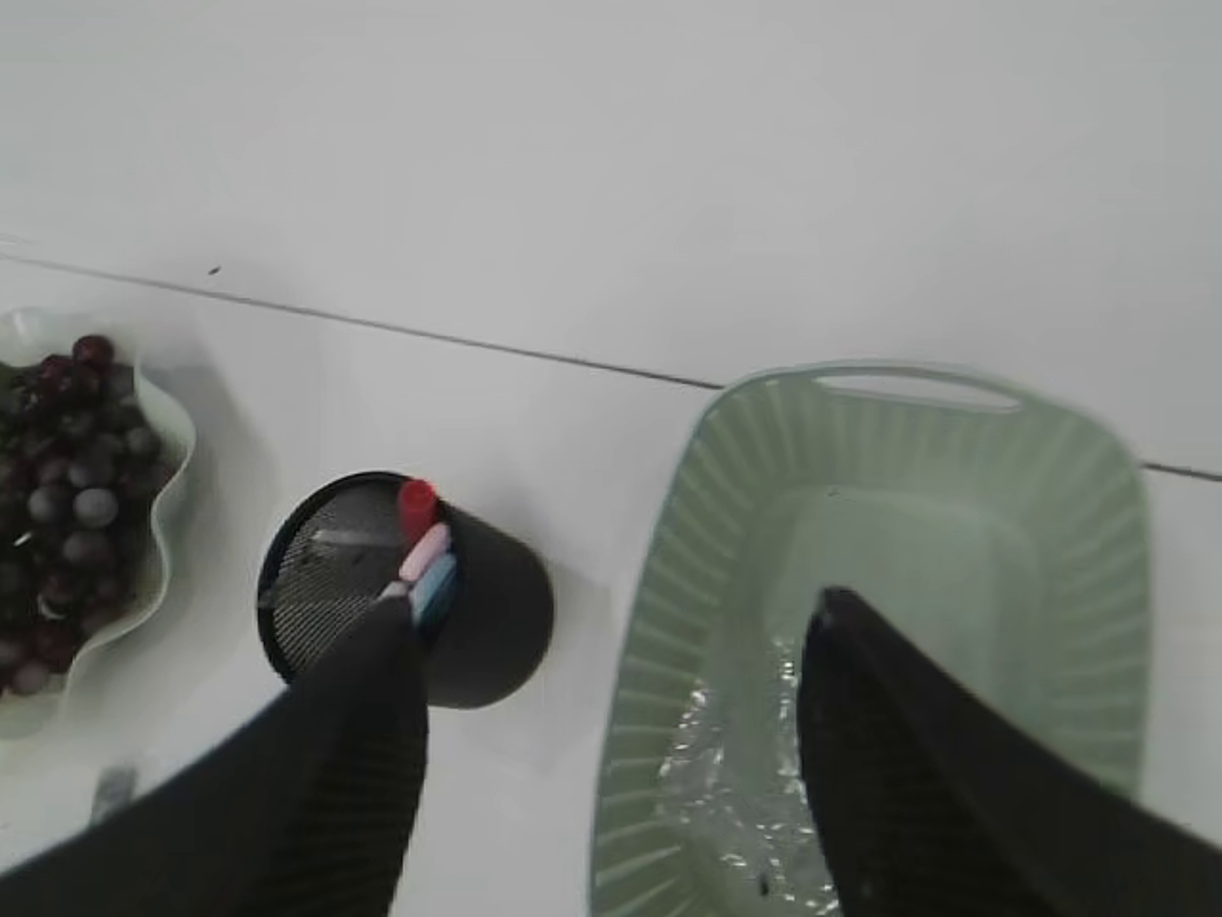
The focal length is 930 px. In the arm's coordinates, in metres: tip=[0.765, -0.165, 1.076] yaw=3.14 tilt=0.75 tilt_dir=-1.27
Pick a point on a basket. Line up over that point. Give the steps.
Basket: pixel (898, 480)
Going straight down, the gripper lands at: (773, 666)
Error right in the image ≈ 0.056 m
Error up in the image ≈ 0.074 m
Image right, in the arm's axes = (cos(yaw), sin(yaw)) = (cos(3.14), sin(3.14)) = (-1.000, 0.002)
Image up, in the arm's axes = (-sin(yaw), cos(yaw)) = (-0.002, -1.000)
Move = error right · image right + error up · image up = 0.056 · (-1.000, 0.002) + 0.074 · (-0.002, -1.000) = (-0.056, -0.074) m
New position = tip + move = (0.765, -0.165) + (-0.056, -0.074) = (0.709, -0.239) m
Distance to move = √((-0.056)² + (-0.074)²) = 0.093 m
Lined up to begin with (within 0.02 m)? 0.093 ≥ 0.02, so no
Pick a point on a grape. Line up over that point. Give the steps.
Grape: pixel (48, 497)
Going straight down, the gripper lands at: (773, 666)
Error right in the image ≈ -0.319 m
Error up in the image ≈ 0.080 m
Image right, in the arm's axes = (cos(yaw), sin(yaw)) = (cos(3.14), sin(3.14)) = (-1.000, 0.002)
Image up, in the arm's axes = (-sin(yaw), cos(yaw)) = (-0.002, -1.000)
Move = error right · image right + error up · image up = -0.319 · (-1.000, 0.002) + 0.080 · (-0.002, -1.000) = (0.319, -0.081) m
New position = tip + move = (0.765, -0.165) + (0.319, -0.081) = (1.084, -0.246) m
Distance to move = √(0.319² + (-0.081)²) = 0.329 m
Lined up to begin with (within 0.02 m)? 0.329 ≥ 0.02, so no
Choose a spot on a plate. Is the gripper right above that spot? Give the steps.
Plate: pixel (163, 480)
Going straight down, the gripper lands at: (773, 666)
Error right in the image ≈ -0.295 m
Error up in the image ≈ 0.096 m
Image right, in the arm's axes = (cos(yaw), sin(yaw)) = (cos(3.14), sin(3.14)) = (-1.000, 0.002)
Image up, in the arm's axes = (-sin(yaw), cos(yaw)) = (-0.002, -1.000)
Move = error right · image right + error up · image up = -0.295 · (-1.000, 0.002) + 0.096 · (-0.002, -1.000) = (0.295, -0.097) m
New position = tip + move = (0.765, -0.165) + (0.295, -0.097) = (1.060, -0.262) m
Distance to move = √(0.295² + (-0.097)²) = 0.311 m
Lined up (within 0.02 m)? 0.311 ≥ 0.02, so no
